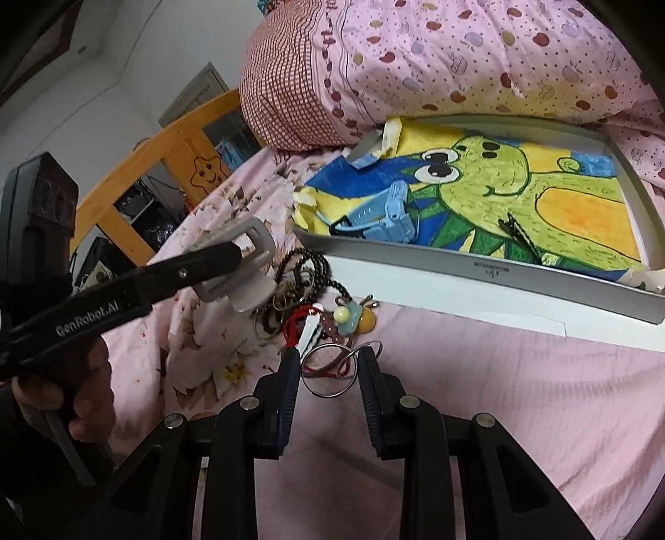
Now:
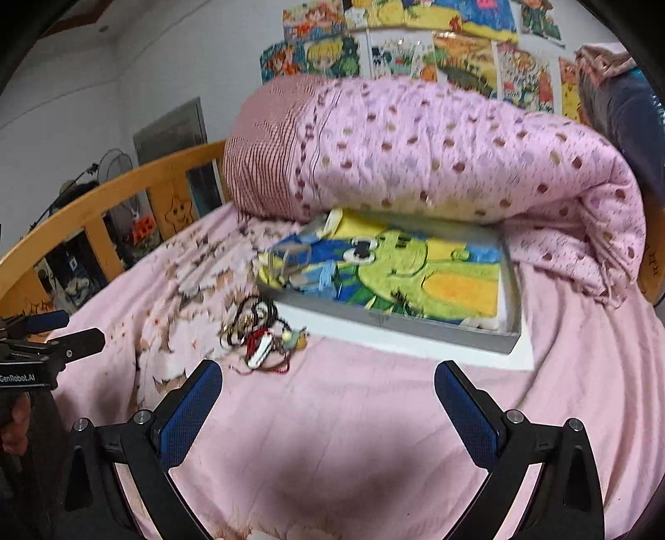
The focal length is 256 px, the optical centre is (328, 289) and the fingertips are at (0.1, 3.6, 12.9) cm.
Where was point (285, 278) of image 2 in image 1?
[335, 218]
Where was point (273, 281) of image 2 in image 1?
[318, 224]
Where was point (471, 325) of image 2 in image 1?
[633, 282]
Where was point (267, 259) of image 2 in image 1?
[306, 195]
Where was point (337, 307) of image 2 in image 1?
[420, 254]
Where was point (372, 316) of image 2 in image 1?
[479, 266]
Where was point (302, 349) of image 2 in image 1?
[369, 331]
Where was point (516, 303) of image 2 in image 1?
[661, 239]
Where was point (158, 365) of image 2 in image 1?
[182, 369]
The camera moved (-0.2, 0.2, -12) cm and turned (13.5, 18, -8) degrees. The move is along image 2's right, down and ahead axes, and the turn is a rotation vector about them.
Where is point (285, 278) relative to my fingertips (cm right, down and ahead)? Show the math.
In image 1: (335, 218)
Lens distortion: small
Without the rotation = (335, 218) rotated by (-13.5, -18, 8) degrees = (259, 275)
Disparity in x = 259 - 285 = -26 px
Pixels from centre = 259 - 328 = -69 px
Depth = (focal length · move right - pixels from centre · move ahead) / disparity = (256 · (-0.2) - (-69) · (-12)) / (-26) = (-51.2 - 828) / (-26) = -879.2 / (-26) = 33.8 cm
Right of the camera = (x - centre x) · depth / focal length = (285 - 328) · 33.8 / 256 = -5.7 cm
Down from the camera = (y - centre y) · depth / focal length = (278 - 289) · 33.8 / 256 = -1.5 cm
From the fingertips = (right, down, depth) - fingertips = (-5.7, -1.5, 33.8) - (0.1, 3.6, 12.9) = (-5.8, -5.1, 20.9) cm
Is that point where the fingertips would close? no
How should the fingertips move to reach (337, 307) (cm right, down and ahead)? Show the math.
In image 1: (420, 254)
Lens distortion: small
Without the rotation = (420, 254) rotated by (-13.5, -18, 8) degrees = (335, 322)
Disparity in y = 322 - 307 = 15 px
Pixels from centre = 322 - 289 = 33 px
Depth = (focal length · move down - pixels from centre · move ahead) / disparity = (256 · 0.2 - 33 · (-12)) / 15 = (51.2 - (-396)) / 15 = 447.2 / 15 = 29.8 cm
Right of the camera = (x - centre x) · depth / focal length = (337 - 328) · 29.8 / 256 = 1.0 cm
Down from the camera = (y - centre y) · depth / focal length = (307 - 289) · 29.8 / 256 = 2.1 cm
From the fingertips = (right, down, depth) - fingertips = (1.0, 2.1, 29.8) - (0.1, 3.6, 12.9) = (0.9, -1.5, 16.9) cm
Is that point where the fingertips would close? no
